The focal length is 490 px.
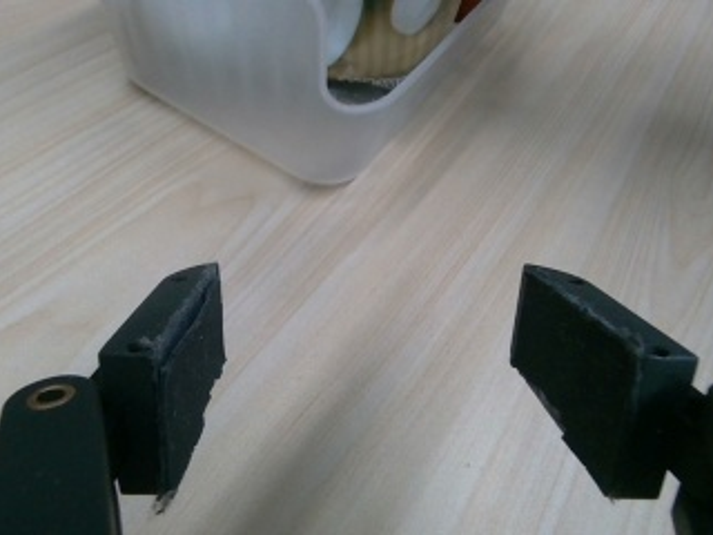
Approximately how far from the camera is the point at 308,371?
0.167 m

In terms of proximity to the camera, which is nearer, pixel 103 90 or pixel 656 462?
pixel 656 462

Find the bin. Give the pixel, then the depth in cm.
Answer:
(246, 76), 17.2 cm

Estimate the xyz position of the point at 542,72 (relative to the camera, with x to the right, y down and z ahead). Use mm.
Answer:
(110, -116, 294)

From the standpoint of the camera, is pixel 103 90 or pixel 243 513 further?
pixel 103 90

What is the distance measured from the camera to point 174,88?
204 mm

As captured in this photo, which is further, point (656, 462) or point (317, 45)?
point (317, 45)

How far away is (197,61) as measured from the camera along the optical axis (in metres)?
0.181

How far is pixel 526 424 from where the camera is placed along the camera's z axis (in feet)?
0.559

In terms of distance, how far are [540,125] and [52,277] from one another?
243 mm

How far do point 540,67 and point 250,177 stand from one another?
19.5 centimetres

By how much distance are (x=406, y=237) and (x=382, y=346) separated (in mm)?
53

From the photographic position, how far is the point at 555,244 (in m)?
0.219

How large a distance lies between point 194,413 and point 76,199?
151mm

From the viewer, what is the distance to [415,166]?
231 millimetres

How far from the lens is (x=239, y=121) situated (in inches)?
7.75

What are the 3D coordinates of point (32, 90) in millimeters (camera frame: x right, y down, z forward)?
(-152, -83, 216)

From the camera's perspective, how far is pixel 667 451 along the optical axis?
7.4 cm
